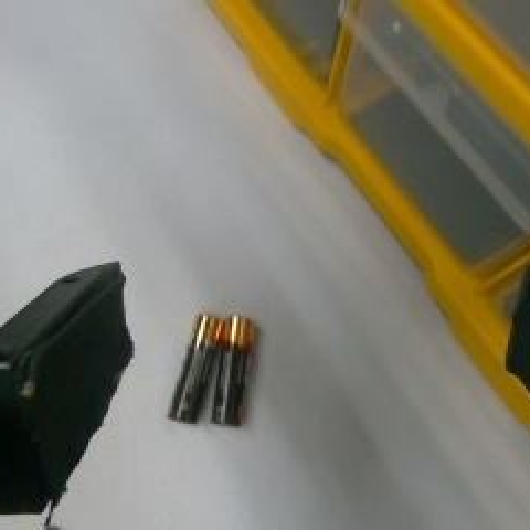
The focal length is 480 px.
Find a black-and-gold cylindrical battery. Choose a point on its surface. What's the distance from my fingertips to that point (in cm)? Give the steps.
Where the fingertips would meet: at (306, 292), depth ≈ 11.2 cm
Black-and-gold cylindrical battery: at (202, 347), depth ≈ 22.1 cm
Forward = object depth − fingertip depth = 22.1 − 11.2 = 10.9 cm
Right of the fingertips ≈ -3.9 cm
Down from the fingertips ≈ 3.2 cm
Distance = √(forward² + right² + down²) = √(10.9² + (-3.9)² + 3.2²) = 12.0 cm
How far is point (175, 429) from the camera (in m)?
0.219
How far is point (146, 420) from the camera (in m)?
0.220
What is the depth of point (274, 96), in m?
0.283
